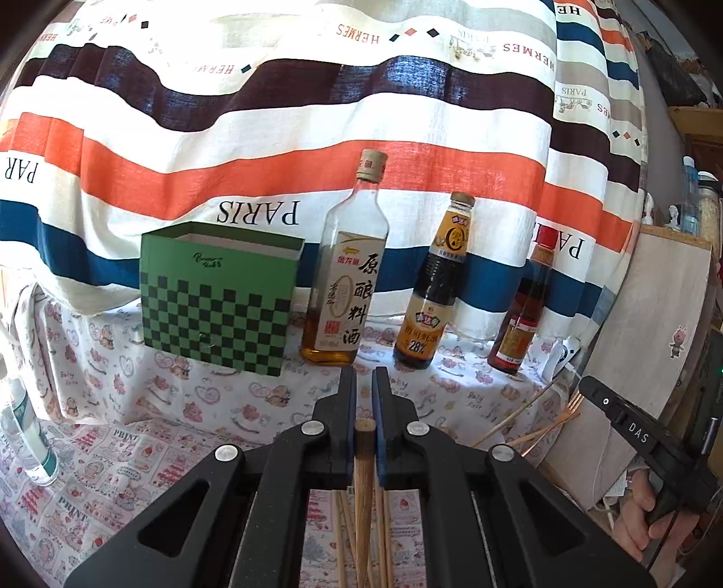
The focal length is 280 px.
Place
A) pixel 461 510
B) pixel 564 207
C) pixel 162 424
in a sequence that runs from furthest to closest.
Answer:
1. pixel 564 207
2. pixel 162 424
3. pixel 461 510

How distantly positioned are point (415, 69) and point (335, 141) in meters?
0.145

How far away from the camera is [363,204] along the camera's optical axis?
28.7 centimetres

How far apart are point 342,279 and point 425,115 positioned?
0.230 meters

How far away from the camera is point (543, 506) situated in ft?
0.139

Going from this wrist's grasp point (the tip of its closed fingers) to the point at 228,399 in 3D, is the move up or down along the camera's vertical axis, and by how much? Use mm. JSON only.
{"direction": "down", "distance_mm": 88}

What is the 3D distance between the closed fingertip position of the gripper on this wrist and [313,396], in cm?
21.6

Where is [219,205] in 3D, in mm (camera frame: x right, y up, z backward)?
(-194, 134, -333)

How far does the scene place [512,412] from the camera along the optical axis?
39.8cm

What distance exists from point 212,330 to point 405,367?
0.825ft

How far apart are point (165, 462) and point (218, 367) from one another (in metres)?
0.159

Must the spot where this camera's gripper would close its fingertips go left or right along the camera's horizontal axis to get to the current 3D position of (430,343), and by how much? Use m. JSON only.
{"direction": "right", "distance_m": 0.096}

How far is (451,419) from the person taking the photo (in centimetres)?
37.2

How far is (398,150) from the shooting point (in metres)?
0.300

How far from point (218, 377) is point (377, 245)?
0.799ft

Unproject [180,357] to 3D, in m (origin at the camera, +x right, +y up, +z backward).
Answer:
(-0.218, -0.067, -0.281)

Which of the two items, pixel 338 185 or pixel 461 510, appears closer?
pixel 461 510

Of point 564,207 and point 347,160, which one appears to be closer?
point 347,160

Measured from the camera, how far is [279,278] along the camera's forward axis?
0.247m

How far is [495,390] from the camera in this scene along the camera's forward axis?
372mm

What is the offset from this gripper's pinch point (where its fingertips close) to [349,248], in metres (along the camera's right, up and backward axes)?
(-0.011, 0.090, -0.154)

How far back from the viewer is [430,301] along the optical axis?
348 millimetres

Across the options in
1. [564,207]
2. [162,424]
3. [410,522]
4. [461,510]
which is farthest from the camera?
[564,207]

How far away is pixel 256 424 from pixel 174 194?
316 mm

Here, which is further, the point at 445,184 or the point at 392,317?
the point at 392,317

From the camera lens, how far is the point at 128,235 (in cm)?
26.2

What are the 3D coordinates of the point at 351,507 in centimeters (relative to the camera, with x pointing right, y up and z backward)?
(-1.1, -25.8, -28.1)
